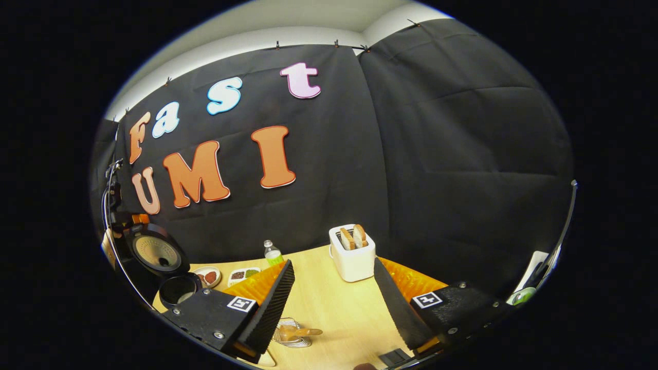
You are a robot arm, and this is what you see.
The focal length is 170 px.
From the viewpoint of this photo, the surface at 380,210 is 95 centimetres away.
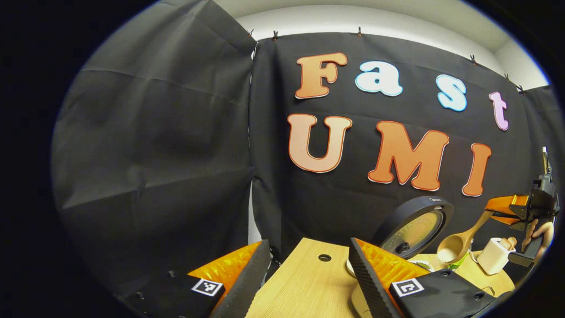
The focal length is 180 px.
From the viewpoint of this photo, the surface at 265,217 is 104 centimetres away.
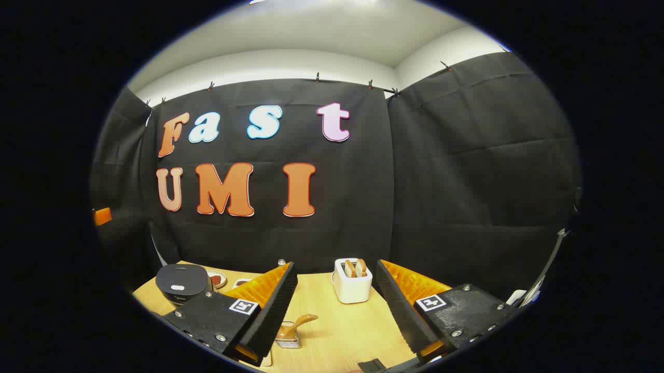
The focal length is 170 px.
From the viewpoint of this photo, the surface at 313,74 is 90 centimetres away.
